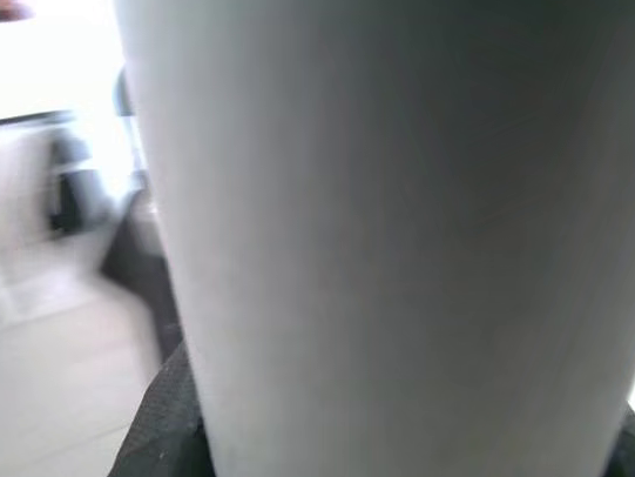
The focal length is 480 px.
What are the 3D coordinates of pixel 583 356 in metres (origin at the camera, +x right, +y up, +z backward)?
(0.029, -0.013, -0.052)

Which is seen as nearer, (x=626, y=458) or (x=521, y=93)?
(x=521, y=93)

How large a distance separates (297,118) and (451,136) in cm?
1.4

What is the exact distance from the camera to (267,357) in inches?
2.21

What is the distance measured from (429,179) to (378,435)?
0.032 meters

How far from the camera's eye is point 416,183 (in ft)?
0.143

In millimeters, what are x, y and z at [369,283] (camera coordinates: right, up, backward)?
(5, -5, -49)

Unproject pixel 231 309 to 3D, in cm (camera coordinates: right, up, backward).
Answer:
(-1.0, -0.8, -5.6)

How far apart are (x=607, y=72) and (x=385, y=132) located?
0.019 meters

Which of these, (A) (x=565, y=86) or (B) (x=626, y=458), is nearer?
(A) (x=565, y=86)

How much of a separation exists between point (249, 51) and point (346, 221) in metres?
0.018

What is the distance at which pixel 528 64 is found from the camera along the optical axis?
3.9cm

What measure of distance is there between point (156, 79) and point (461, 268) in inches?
1.45

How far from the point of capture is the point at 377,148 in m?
0.043

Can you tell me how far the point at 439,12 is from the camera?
0.039 meters

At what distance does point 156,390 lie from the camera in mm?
69

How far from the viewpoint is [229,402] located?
62mm

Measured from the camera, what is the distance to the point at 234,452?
0.210 ft

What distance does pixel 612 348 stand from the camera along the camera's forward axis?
53mm
